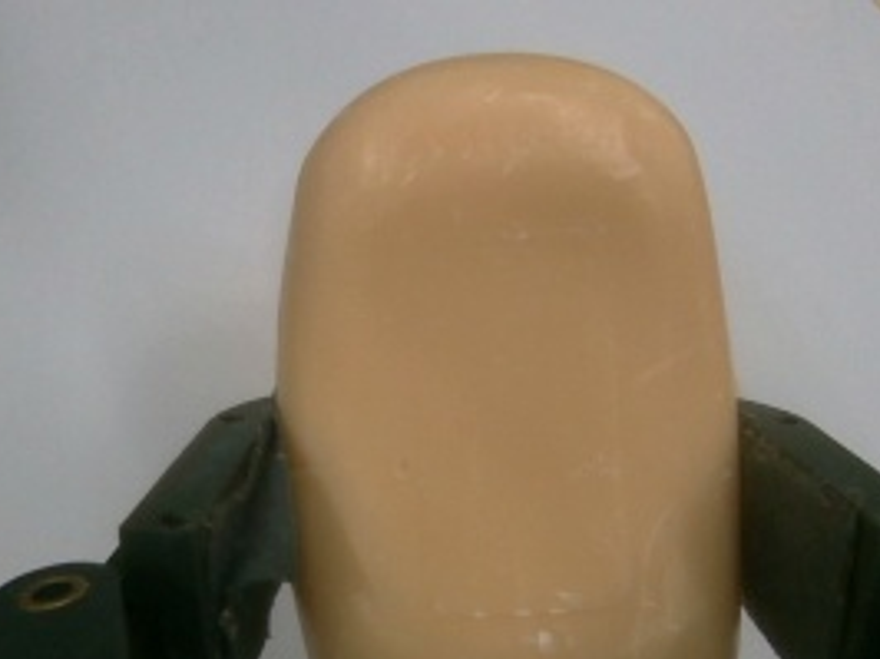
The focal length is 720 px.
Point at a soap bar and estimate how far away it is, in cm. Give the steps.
Pixel: (507, 375)
Edges: (282, 425), (736, 425)
Size in the image = 736 - 282 = 454 px
Physical size ~ 5.4 cm
Depth = focal length * physical size / size in the image = 720 * 5.4 / 454 = 8.6 cm
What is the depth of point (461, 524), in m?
0.080
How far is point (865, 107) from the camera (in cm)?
28.6
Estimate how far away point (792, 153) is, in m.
0.272
